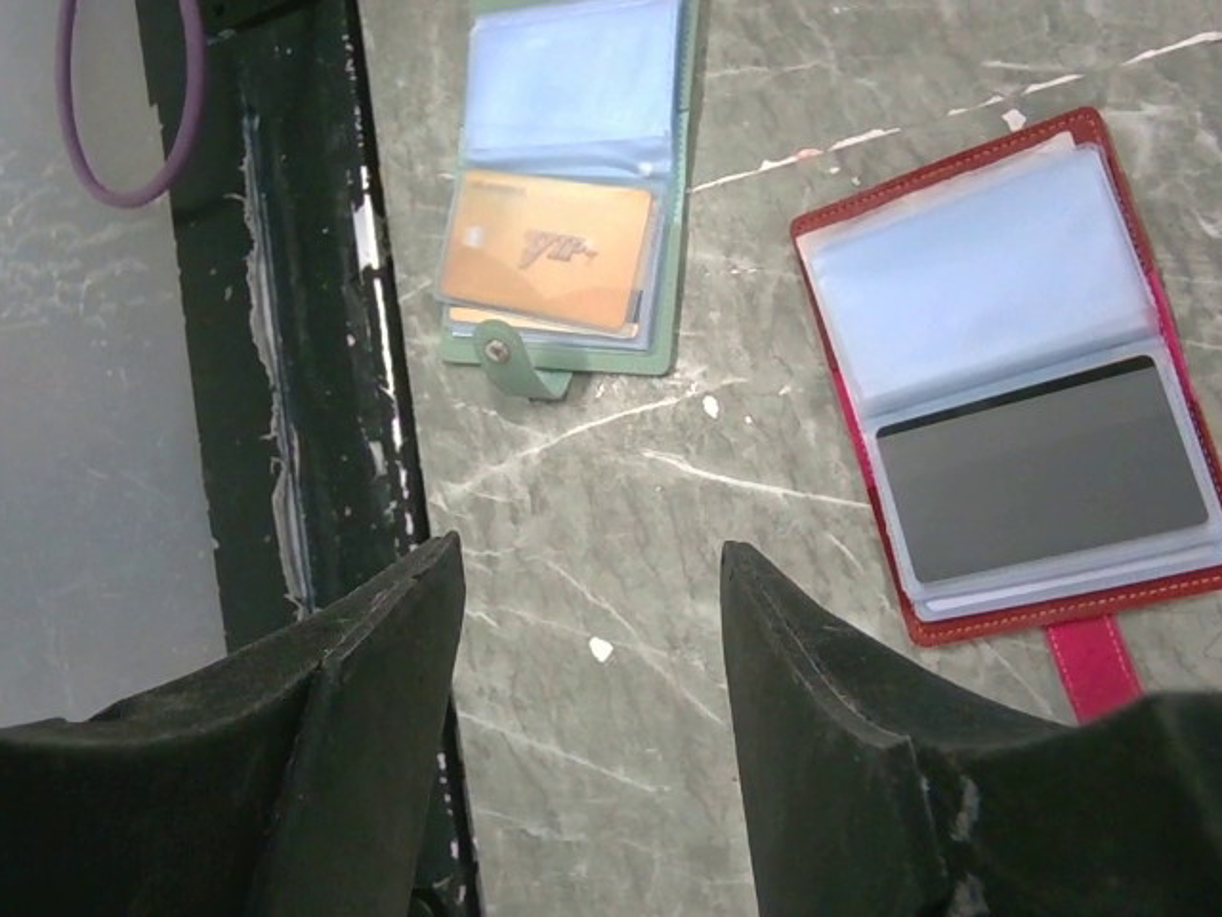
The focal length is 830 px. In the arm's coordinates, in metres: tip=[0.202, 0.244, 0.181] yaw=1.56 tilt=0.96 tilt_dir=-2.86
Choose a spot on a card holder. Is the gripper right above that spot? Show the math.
Card holder: at (1056, 514)
Spot straight below the gripper: (777, 518)
Error right in the image: about 0.092 m
Error up in the image: about 0.003 m
Image right, in the arm's axes = (cos(yaw), sin(yaw)) = (cos(1.56), sin(1.56)) = (0.011, 1.000)
Image up, in the arm's axes = (-sin(yaw), cos(yaw)) = (-1.000, 0.011)
Move = error right * image right + error up * image up = 0.092 * (0.011, 1.000) + 0.003 * (-1.000, 0.011) = (-0.002, 0.092) m
Target = tip + move = (0.202, 0.244) + (-0.002, 0.092) = (0.200, 0.336) m
Distance to move = sqrt((-0.002)^2 + 0.092^2) = 0.092 m
Lined up (within 0.02 m)? 0.092 >= 0.02, so no
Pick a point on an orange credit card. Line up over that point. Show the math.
Orange credit card: at (550, 234)
Spot straight below the gripper: (777, 518)
Error right in the image: about -0.087 m
Error up in the image: about 0.112 m
Image right, in the arm's axes = (cos(yaw), sin(yaw)) = (cos(1.56), sin(1.56)) = (0.011, 1.000)
Image up, in the arm's axes = (-sin(yaw), cos(yaw)) = (-1.000, 0.011)
Move = error right * image right + error up * image up = -0.087 * (0.011, 1.000) + 0.112 * (-1.000, 0.011) = (-0.113, -0.086) m
Target = tip + move = (0.202, 0.244) + (-0.113, -0.086) = (0.089, 0.158) m
Distance to move = sqrt((-0.113)^2 + (-0.086)^2) = 0.142 m
Lined up before the move (within 0.02 m)? 0.142 >= 0.02, so no
